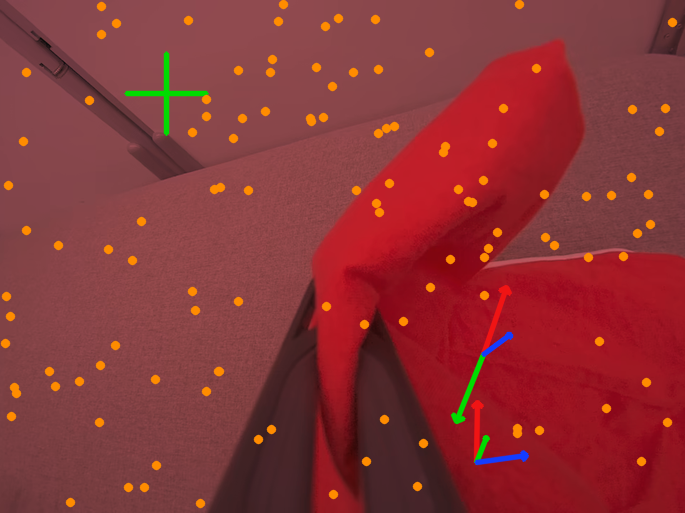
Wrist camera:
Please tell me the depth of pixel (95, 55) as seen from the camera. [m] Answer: Approx. 0.542 meters
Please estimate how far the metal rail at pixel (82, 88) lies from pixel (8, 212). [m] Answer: Approx. 0.626 meters
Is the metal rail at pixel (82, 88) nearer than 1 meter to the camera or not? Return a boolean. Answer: True
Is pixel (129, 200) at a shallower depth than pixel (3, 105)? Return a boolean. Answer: True
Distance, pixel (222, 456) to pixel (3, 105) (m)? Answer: Approx. 0.805 meters
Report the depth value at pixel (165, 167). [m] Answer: Approx. 0.771 meters
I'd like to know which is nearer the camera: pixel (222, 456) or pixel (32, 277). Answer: Pixel (222, 456)
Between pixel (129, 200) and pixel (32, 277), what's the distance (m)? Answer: Approx. 0.173 meters
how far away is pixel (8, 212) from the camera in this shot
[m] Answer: Approx. 0.937 meters
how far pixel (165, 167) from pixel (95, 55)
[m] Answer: Approx. 0.263 meters
